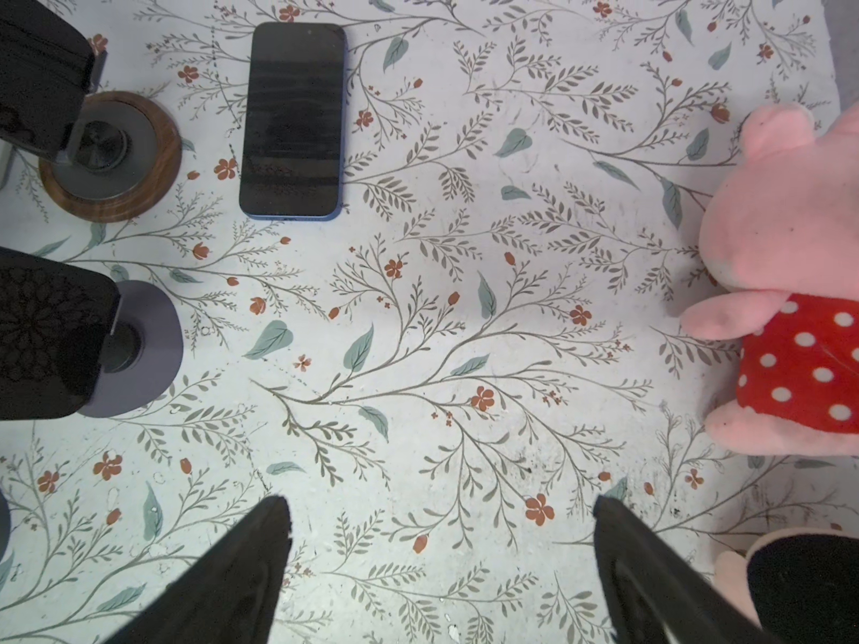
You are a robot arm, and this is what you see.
To wedge a folded napkin into the gap between the phone and the pink plush toy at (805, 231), which side of the phone should it go against, from the camera's view: left or right? Right
Suppose a pointer is wrongly resting on the phone instead of the pink plush toy. To fix it, should it slide right or left in the picture? Right
